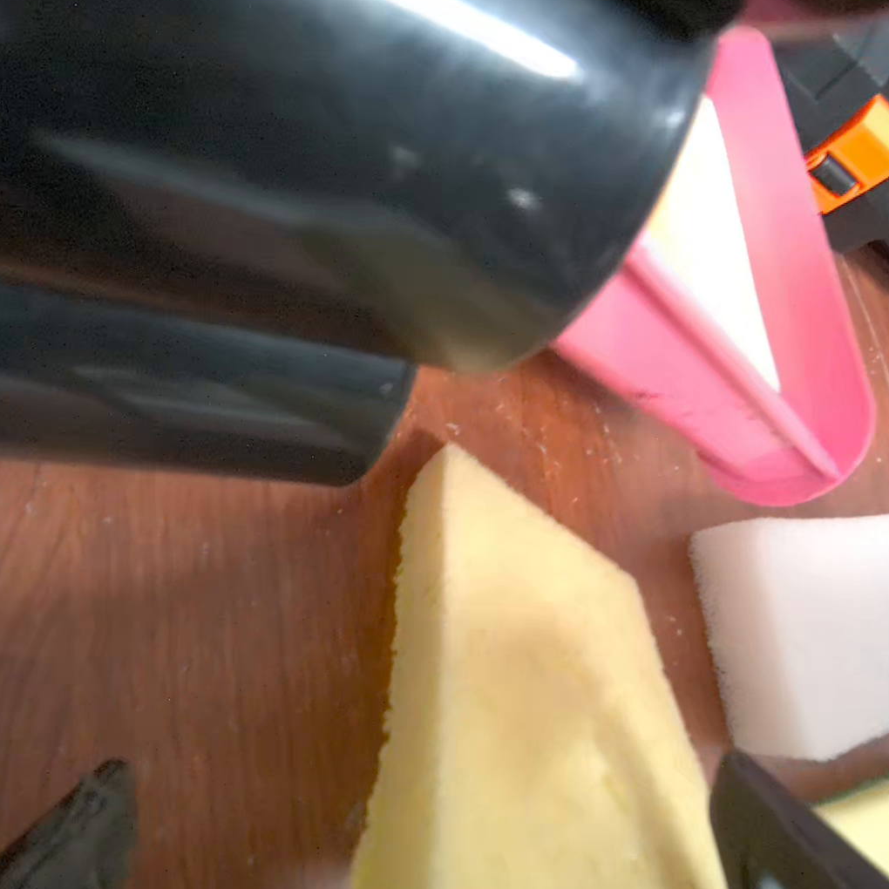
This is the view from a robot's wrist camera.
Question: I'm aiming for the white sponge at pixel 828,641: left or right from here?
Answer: Right for the white sponge at pixel 828,641.

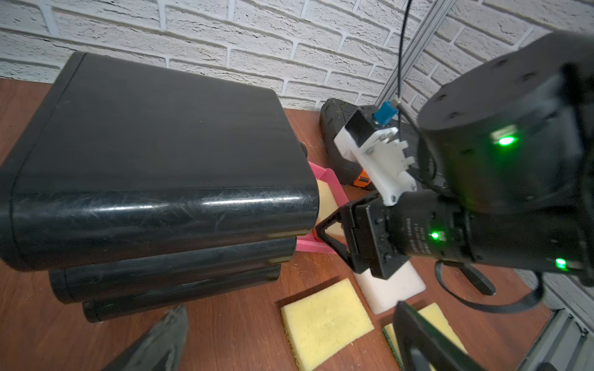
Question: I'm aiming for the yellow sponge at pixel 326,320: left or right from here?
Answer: Right for the yellow sponge at pixel 326,320.

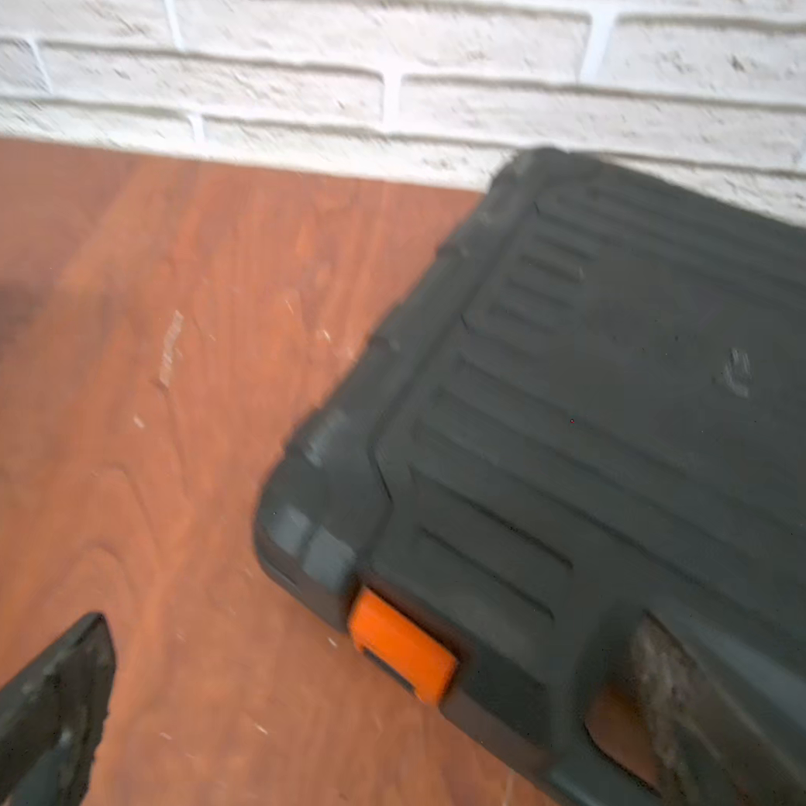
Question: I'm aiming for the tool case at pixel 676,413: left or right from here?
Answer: Right for the tool case at pixel 676,413.

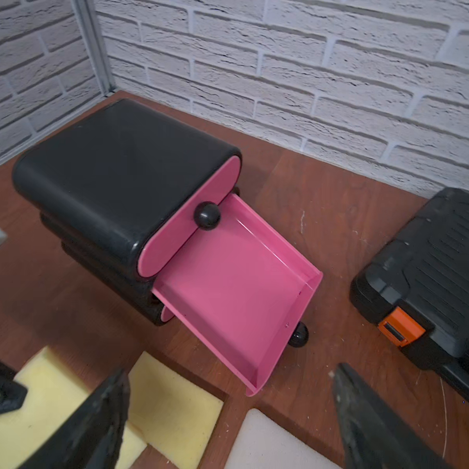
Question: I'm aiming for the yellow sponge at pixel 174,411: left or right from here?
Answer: Left for the yellow sponge at pixel 174,411.

